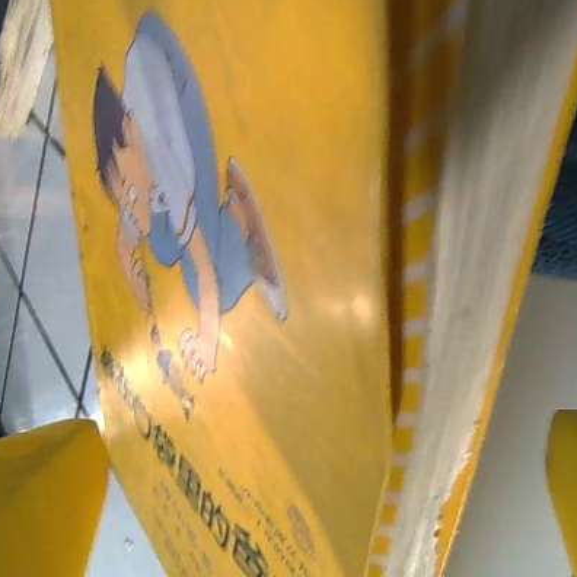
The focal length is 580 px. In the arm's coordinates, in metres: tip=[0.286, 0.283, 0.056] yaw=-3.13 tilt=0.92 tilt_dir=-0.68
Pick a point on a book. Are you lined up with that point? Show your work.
Book: pixel (270, 177)
Going straight down, the gripper lands at: (322, 445)
Error right in the image ≈ 0.014 m, after correcting for the viewing angle (in raw pixels, the point is left of the landing spot)
Error up in the image ≈ 0.039 m
Image right, in the arm's axes = (cos(yaw), sin(yaw)) = (cos(-3.13), sin(-3.13)) = (-1.000, -0.012)
Image up, in the arm's axes = (-sin(yaw), cos(yaw)) = (0.012, -1.000)
Move = error right × image right + error up × image up = 0.014 × (-1.000, -0.012) + 0.039 × (0.012, -1.000) = (-0.014, -0.039) m
New position = tip + move = (0.286, 0.283) + (-0.014, -0.039) = (0.272, 0.244) m
Distance to move = √((-0.014)² + (-0.039)²) = 0.041 m
Lined up (within 0.02 m)? 0.041 ≥ 0.02, so no
